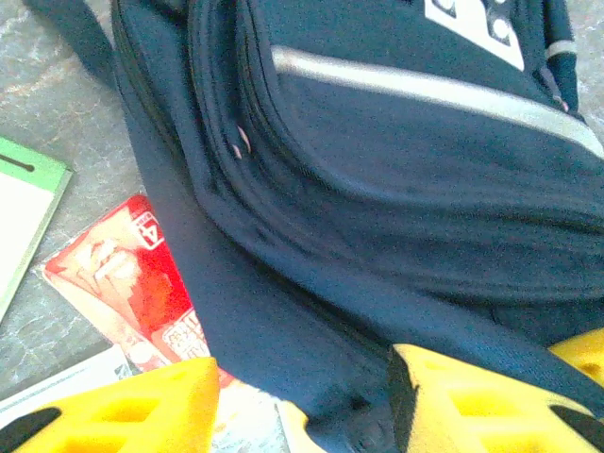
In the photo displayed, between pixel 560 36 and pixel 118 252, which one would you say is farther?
pixel 560 36

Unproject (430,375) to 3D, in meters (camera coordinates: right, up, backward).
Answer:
(0.027, -0.030, -0.074)

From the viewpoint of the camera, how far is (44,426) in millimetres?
61

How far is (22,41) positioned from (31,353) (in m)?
0.199

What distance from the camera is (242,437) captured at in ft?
0.889

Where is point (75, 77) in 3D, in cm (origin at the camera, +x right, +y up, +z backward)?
(-15.0, 10.1, -24.8)

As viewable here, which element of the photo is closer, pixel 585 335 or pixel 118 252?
pixel 585 335

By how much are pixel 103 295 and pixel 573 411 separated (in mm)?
249

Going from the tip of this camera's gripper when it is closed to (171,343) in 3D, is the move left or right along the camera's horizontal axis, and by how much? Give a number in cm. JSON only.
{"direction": "left", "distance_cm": 8.7}

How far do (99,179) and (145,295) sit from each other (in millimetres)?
84

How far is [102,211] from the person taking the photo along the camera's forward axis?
248mm

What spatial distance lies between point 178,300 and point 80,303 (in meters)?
0.061

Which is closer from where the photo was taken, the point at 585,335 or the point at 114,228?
the point at 585,335

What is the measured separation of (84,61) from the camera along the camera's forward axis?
0.250m

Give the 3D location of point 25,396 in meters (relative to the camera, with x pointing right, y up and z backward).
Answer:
(-0.165, -0.103, -0.224)

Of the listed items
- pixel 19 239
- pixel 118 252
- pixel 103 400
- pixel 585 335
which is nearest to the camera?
pixel 103 400

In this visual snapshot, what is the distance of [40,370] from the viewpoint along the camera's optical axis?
0.231 metres

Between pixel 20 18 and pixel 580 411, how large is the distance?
1.089ft

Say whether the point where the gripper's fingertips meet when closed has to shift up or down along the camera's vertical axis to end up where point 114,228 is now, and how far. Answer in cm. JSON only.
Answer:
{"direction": "up", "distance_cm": 3.4}

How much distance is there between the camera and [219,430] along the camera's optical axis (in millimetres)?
264

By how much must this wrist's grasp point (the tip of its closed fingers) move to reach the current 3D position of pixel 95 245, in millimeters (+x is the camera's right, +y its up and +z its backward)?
(-133, 23, -147)

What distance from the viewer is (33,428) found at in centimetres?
6.0

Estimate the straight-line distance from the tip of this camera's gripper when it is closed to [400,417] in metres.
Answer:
0.026

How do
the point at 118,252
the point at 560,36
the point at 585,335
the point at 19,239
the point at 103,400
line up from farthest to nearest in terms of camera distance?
the point at 560,36 → the point at 118,252 → the point at 19,239 → the point at 585,335 → the point at 103,400

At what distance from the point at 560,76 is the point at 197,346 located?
383 millimetres

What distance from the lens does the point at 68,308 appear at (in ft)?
0.782

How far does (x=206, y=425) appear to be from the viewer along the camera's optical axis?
0.083m
